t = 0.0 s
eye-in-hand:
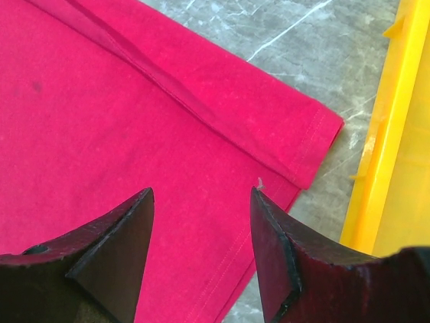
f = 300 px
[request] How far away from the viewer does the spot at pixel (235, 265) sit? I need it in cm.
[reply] 26.3
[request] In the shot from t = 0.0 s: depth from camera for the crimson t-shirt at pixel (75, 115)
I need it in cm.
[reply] 27.2
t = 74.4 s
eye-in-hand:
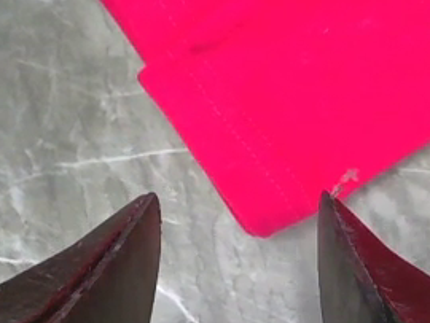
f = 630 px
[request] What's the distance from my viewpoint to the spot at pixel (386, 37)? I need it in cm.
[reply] 18.9
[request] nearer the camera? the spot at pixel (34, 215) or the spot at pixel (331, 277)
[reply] spot at pixel (331, 277)
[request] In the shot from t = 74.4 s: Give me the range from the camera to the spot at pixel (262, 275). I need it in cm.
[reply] 22.4
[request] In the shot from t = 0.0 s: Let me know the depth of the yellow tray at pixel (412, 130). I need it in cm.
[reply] 25.9
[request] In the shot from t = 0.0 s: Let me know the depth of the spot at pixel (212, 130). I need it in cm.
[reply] 26.6
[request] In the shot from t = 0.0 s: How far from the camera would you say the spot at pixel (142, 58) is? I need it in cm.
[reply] 26.8
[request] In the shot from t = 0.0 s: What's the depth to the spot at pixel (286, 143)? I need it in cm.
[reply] 25.8
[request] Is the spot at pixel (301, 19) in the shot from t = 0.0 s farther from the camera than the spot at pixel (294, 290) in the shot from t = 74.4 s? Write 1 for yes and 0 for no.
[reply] 1
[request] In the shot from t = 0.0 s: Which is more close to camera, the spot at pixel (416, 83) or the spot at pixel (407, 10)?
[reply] spot at pixel (407, 10)
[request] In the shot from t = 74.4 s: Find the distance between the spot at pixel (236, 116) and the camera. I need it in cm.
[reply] 20.0
